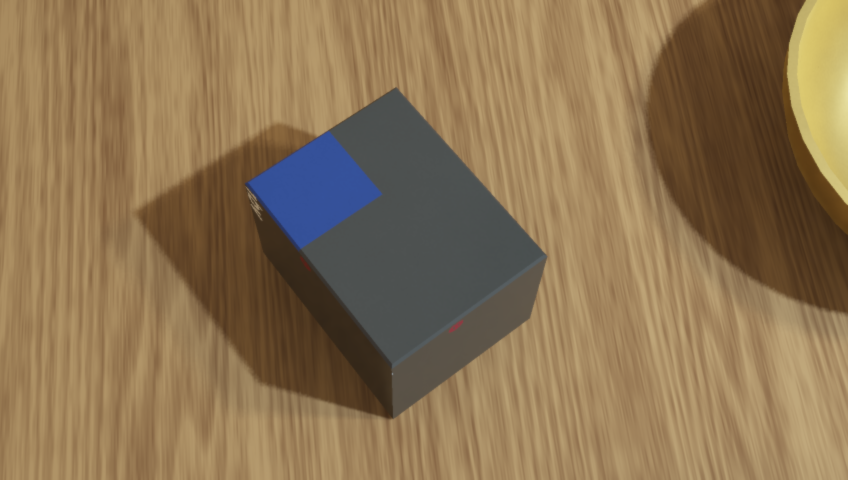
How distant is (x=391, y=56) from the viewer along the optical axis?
38.9 cm

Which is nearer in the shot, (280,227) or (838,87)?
(280,227)

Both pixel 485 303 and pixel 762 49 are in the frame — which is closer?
pixel 485 303

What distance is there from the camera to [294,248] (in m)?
0.306

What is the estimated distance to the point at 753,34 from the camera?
0.396m

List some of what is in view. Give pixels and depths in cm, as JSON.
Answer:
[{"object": "box", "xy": [396, 249], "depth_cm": 30.3}]

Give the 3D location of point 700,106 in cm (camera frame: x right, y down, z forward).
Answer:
(9.6, -4.6, 38.2)

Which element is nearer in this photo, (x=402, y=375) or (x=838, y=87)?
(x=402, y=375)

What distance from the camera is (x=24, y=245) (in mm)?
355

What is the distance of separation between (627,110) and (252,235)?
135 mm

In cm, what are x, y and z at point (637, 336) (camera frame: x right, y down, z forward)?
(6.7, 3.0, 34.5)

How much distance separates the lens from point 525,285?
0.313 metres

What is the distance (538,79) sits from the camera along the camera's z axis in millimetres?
386

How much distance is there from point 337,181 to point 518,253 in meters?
0.055

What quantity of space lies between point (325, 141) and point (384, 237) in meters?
0.035

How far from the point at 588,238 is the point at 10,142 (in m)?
0.196

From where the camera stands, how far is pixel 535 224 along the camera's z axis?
362 millimetres

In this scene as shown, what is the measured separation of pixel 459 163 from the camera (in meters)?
0.315
